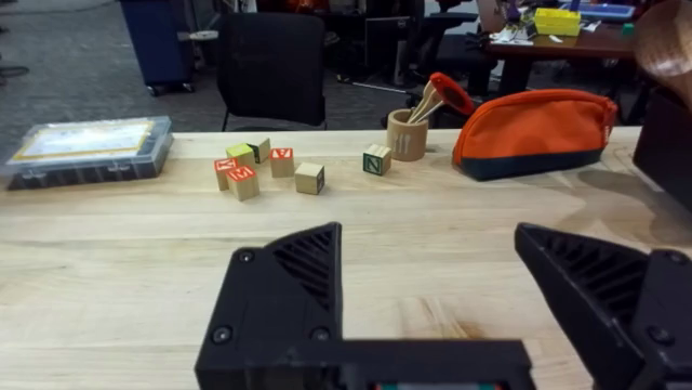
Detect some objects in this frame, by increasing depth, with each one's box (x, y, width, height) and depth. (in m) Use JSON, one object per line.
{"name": "wooden utensil", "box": [634, 0, 58, 110], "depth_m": 0.401}
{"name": "wooden letter block", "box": [226, 166, 34, 36], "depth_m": 0.490}
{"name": "wooden letter block", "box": [295, 162, 30, 33], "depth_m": 0.502}
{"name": "wooden letter block", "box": [214, 158, 24, 33], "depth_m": 0.510}
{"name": "wooden letter block", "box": [226, 143, 29, 25], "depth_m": 0.519}
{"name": "orange pencil case", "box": [453, 89, 163, 91], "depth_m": 0.525}
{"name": "red scissors", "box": [429, 73, 46, 42], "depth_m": 0.527}
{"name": "clear plastic organizer box", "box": [2, 116, 171, 74], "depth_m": 0.527}
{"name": "wooden letter block", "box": [269, 148, 26, 30], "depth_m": 0.533}
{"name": "wooden letter block", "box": [363, 144, 28, 32], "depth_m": 0.537}
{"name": "wooden utensil", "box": [408, 90, 35, 33], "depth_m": 0.540}
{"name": "wooden cup", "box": [387, 109, 41, 52], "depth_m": 0.567}
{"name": "wooden letter block", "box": [248, 138, 22, 27], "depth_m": 0.572}
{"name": "black office chair", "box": [217, 13, 108, 118], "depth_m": 1.290}
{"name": "yellow box", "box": [534, 8, 47, 20], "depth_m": 1.626}
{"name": "yellow box", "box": [535, 24, 45, 12], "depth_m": 1.658}
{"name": "blue cabinet", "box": [121, 0, 74, 95], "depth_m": 2.518}

